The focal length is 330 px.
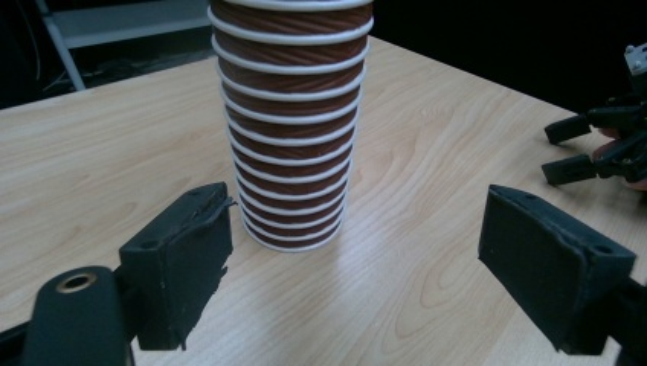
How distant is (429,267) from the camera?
253 millimetres

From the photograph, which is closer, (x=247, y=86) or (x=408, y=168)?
(x=247, y=86)

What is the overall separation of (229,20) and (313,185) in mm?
105

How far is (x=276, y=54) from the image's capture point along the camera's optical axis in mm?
154

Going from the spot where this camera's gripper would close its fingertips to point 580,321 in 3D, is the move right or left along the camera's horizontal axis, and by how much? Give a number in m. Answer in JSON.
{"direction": "right", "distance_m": 0.040}

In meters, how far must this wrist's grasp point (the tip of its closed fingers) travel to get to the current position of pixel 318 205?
0.116

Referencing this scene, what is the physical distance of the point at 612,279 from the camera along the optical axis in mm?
61

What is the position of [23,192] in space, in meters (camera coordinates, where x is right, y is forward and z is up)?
(-0.257, 0.281, -0.008)

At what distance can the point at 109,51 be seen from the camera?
6.034ft

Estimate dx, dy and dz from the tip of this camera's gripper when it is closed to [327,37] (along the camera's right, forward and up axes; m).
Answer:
(-0.008, 0.038, 0.074)

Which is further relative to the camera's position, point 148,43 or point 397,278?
point 148,43

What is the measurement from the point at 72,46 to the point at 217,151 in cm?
158.6

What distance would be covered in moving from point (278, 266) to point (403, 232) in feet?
0.351

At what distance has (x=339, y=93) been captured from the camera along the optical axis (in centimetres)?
17.5

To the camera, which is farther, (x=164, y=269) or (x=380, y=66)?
(x=380, y=66)

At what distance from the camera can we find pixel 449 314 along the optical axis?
22.5 centimetres

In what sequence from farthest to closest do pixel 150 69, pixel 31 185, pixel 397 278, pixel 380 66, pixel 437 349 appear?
pixel 150 69
pixel 380 66
pixel 31 185
pixel 397 278
pixel 437 349

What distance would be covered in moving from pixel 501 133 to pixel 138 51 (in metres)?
2.127

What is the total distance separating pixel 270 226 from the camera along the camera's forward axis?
23.9 cm

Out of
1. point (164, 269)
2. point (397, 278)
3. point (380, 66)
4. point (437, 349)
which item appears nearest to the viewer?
point (164, 269)

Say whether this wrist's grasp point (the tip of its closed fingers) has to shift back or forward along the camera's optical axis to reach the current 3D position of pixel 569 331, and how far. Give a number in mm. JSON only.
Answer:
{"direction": "back", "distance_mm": 48}

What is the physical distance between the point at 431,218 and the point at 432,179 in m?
0.055

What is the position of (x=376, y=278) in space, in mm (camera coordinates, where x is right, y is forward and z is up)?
(38, 243, -70)

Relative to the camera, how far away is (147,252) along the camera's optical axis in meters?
0.062

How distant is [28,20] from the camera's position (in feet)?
4.770

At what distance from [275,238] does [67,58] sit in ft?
5.479

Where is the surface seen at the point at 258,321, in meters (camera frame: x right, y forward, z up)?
(-0.042, 0.213, -0.089)
